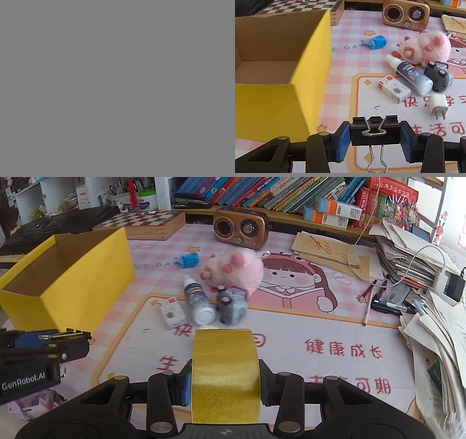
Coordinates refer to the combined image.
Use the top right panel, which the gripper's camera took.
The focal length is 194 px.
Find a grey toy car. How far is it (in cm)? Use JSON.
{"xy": [439, 76], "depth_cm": 34.1}
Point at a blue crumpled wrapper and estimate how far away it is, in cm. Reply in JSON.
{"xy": [374, 42], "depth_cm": 45.2}
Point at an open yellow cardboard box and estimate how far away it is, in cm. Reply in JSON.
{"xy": [254, 66], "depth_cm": 38.1}
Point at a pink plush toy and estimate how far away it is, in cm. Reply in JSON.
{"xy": [425, 46], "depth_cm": 38.2}
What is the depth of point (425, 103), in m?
0.334
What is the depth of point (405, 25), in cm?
55.1
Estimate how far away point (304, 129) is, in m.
0.222
